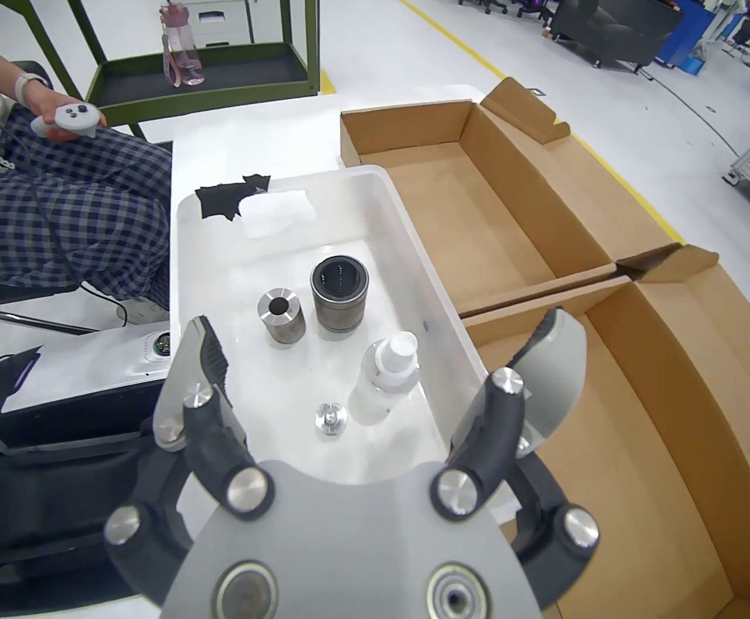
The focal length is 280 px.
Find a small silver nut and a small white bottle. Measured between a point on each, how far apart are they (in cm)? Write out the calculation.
Small silver nut: pixel (331, 419), depth ≈ 21.1 cm
Small white bottle: pixel (391, 370), depth ≈ 16.1 cm
Offset across the image ≈ 6.5 cm
Depth offset = 21.1 - 16.1 = 5.0 cm
Straight-line distance = √(offset across the image² + depth offset²) = √(6.5² + 5.0²) = 8.2 cm
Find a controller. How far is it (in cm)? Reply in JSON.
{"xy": [68, 117], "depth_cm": 43.0}
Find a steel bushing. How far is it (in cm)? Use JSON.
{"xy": [281, 315], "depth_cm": 25.0}
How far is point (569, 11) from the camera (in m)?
2.56
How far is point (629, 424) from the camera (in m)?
0.26
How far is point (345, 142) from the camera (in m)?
0.39
